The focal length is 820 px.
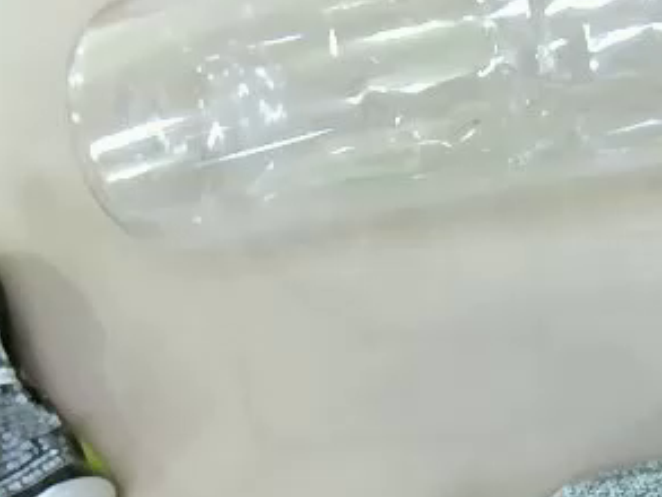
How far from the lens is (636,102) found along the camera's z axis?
0.726 ft

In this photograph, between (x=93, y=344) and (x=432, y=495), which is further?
(x=93, y=344)

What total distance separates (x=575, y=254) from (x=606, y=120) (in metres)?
0.041

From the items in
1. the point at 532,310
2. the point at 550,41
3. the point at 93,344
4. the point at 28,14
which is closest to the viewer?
the point at 550,41

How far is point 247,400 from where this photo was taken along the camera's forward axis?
0.886ft

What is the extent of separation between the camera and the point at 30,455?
0.829ft

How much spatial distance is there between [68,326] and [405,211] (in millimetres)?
139

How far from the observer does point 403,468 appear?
246mm

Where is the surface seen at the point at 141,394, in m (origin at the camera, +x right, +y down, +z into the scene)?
(-0.069, 0.051, 0.287)

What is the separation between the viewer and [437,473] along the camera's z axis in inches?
9.51

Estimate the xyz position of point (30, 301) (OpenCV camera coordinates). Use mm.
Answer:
(-121, 19, 315)

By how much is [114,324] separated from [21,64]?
13.2cm

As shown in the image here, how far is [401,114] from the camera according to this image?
0.769ft

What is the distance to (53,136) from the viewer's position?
326mm

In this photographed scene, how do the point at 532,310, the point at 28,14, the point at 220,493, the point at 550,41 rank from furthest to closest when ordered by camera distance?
1. the point at 28,14
2. the point at 220,493
3. the point at 532,310
4. the point at 550,41

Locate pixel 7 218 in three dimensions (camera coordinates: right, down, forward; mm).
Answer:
(-136, -15, 329)

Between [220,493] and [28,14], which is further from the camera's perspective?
[28,14]

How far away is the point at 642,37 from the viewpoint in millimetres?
209

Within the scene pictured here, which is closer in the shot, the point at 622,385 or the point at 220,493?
the point at 622,385

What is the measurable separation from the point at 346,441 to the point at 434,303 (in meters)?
0.052

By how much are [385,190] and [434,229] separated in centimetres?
2.0

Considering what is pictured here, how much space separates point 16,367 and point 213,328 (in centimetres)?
7.8

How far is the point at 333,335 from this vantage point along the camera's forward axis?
263 mm
